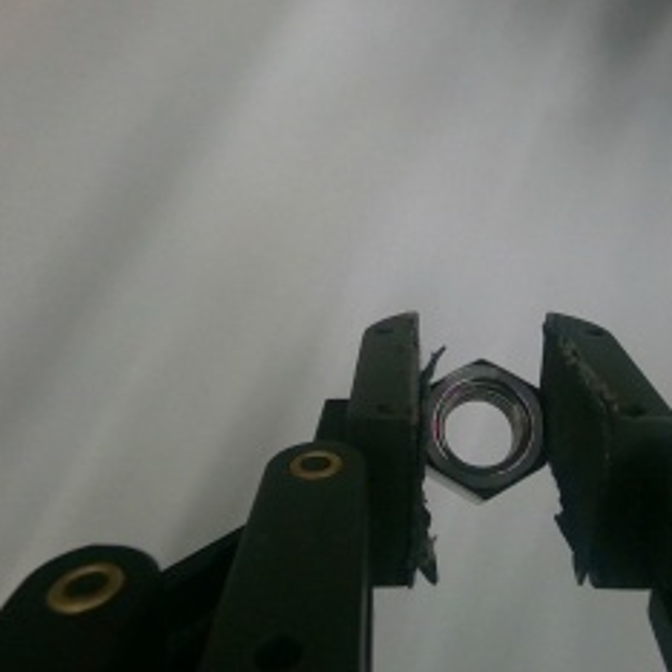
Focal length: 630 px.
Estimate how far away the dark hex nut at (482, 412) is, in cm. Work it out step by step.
Real size ~ 2.0 cm
Edges: (479, 360), (488, 498)
Apparent size = sqrt((488 - 479)**2 + (498 - 360)**2) = 138 px
Distance from the camera = focal length * real size / apparent size = 630 * 2.0 / 138 = 9.1 cm
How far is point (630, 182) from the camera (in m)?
0.199
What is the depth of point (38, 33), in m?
0.194
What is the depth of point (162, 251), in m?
0.172
